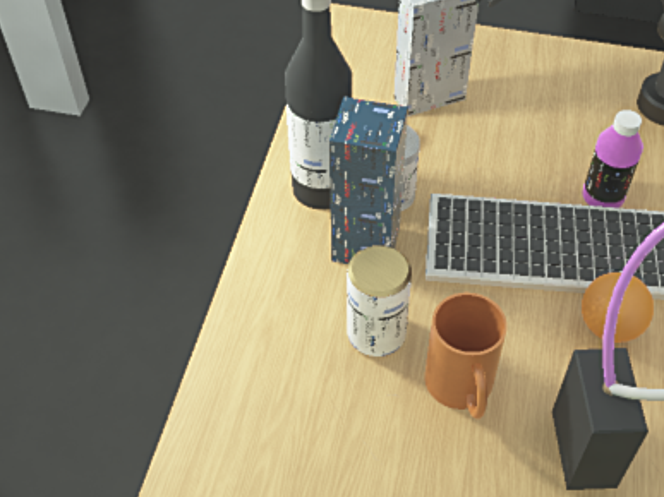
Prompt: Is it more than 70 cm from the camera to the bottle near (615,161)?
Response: yes

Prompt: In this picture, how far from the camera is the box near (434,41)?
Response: 117 cm

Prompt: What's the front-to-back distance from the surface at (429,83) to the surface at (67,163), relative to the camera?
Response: 126 cm

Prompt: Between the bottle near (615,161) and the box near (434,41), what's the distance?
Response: 28 cm

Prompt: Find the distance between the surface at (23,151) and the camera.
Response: 251 cm

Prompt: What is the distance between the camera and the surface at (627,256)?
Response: 108 cm

